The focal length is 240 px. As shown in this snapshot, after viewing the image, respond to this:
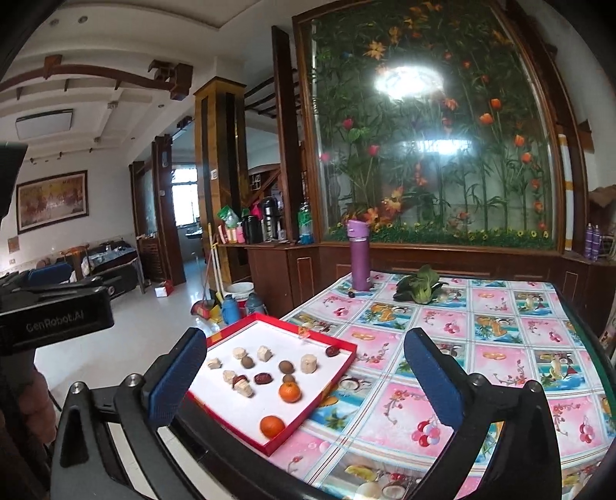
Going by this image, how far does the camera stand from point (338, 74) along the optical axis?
4.513 ft

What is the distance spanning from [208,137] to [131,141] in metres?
3.01

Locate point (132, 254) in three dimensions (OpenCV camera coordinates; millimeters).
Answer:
(-2658, -96, 2953)

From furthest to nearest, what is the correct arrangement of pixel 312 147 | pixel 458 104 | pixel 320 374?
pixel 312 147, pixel 458 104, pixel 320 374

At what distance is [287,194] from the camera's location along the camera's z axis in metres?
1.79

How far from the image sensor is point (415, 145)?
1.28 meters

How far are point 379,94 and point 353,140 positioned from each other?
408 millimetres

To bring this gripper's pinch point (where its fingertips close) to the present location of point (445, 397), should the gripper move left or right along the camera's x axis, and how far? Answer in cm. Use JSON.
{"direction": "right", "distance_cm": 5.2}

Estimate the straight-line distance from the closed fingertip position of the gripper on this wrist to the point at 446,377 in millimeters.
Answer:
79

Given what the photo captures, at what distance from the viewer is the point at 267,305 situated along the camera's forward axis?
6.544 ft

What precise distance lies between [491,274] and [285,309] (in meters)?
1.54

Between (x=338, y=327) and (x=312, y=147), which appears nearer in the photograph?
(x=338, y=327)

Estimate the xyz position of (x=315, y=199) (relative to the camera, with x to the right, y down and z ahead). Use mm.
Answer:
(79, -447, 1704)

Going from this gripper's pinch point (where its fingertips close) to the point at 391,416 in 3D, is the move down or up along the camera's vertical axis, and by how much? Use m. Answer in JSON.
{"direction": "down", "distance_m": 0.180}

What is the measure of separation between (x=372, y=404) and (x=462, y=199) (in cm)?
141.8

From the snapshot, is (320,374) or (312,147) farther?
(312,147)

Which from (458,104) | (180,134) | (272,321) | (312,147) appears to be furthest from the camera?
(180,134)

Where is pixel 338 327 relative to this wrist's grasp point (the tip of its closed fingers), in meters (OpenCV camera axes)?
(0.077, 0.121, 0.407)

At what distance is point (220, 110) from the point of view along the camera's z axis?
197.6 centimetres

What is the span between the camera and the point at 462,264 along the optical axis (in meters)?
1.21

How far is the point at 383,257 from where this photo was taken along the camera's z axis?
4.915 feet

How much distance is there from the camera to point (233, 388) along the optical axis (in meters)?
0.33

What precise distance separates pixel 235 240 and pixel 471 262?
1.88 m

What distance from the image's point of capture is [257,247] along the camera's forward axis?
6.146 feet

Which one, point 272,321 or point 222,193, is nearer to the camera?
point 272,321

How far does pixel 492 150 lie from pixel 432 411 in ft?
5.04

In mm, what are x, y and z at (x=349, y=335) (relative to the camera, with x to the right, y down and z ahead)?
(96, 164, 493)
